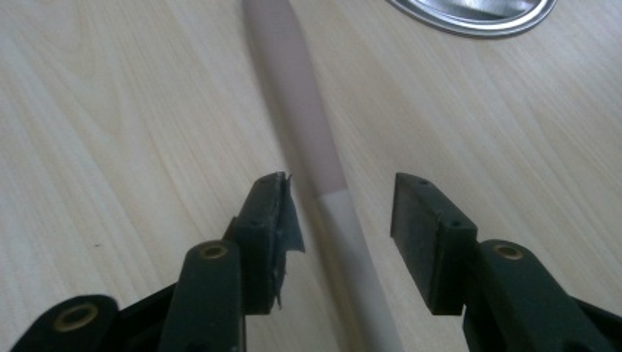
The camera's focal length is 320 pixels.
Operator: Along the viewing direction, how far away is the point at column 247, row 150, in cm? Number only.
Robot: 14.2
Operator: I want to know how far the point at column 578, row 30 is from the camera. (in cm) Number only.
Robot: 20.3
Operator: In this picture, how far from the camera is the point at column 383, row 175, in cm? Number only.
Robot: 14.9
Operator: which one is more distant the point at column 272, row 150 or the point at column 269, row 251
Robot: point at column 272, row 150
Operator: How far is the point at column 383, row 175 to the point at column 272, row 150, in cm? Number only.
Robot: 5.3
